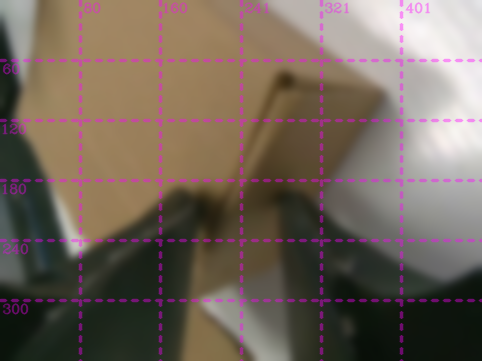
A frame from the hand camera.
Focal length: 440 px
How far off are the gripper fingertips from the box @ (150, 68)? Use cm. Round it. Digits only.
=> 6
